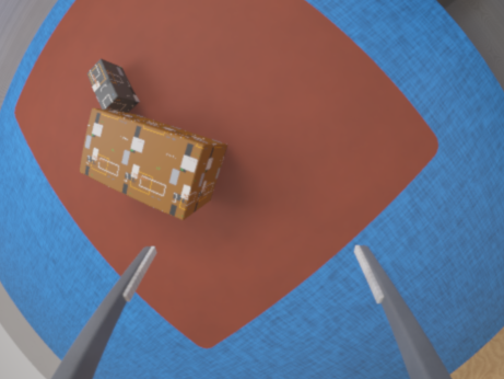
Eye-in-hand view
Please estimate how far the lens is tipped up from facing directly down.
about 13 deg

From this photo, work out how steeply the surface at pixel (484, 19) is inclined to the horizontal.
about 90 deg

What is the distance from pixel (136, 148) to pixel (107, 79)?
about 4.3 inches

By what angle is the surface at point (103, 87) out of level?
about 0 deg

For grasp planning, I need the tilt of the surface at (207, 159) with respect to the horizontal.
about 90 deg

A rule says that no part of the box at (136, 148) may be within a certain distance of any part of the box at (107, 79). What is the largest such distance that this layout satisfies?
about 0.3 inches

